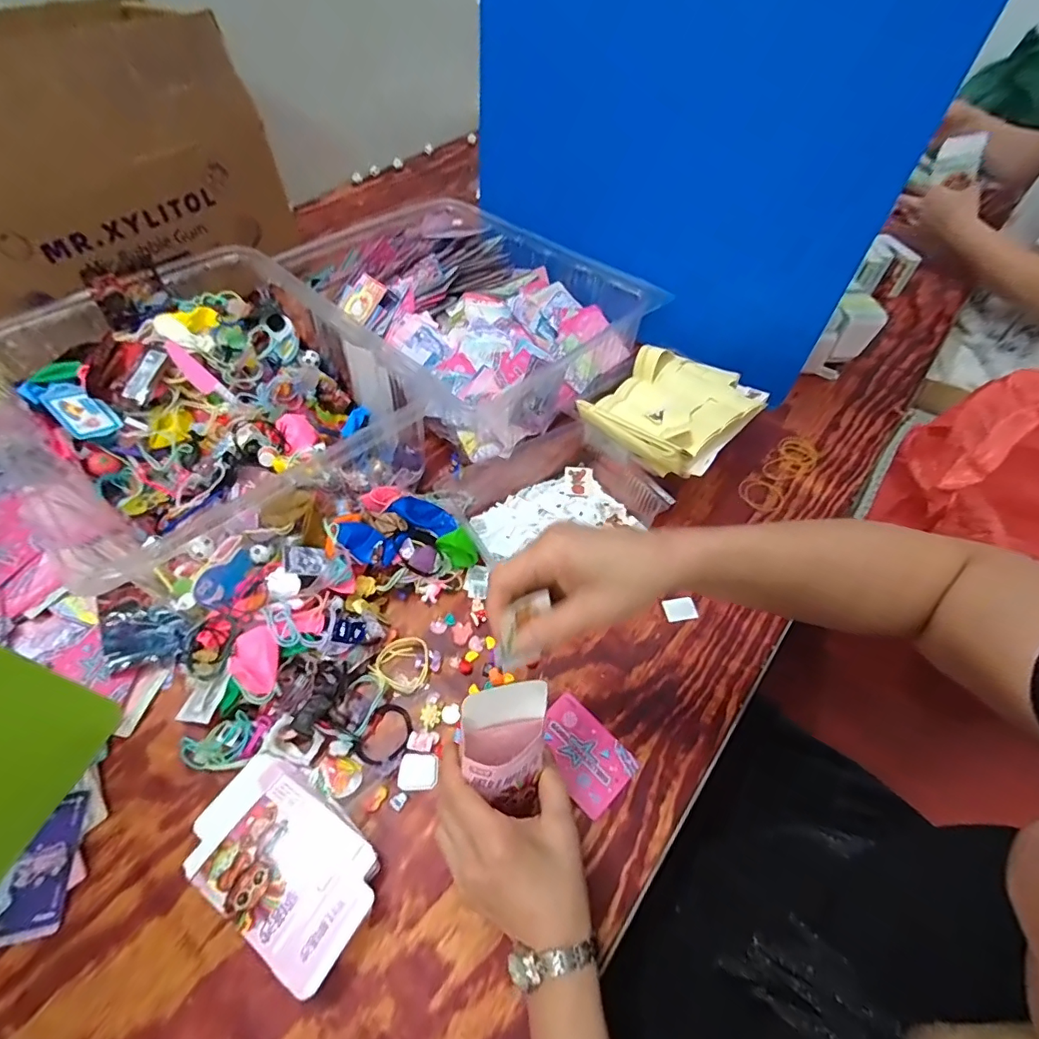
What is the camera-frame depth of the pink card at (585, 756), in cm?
44.1
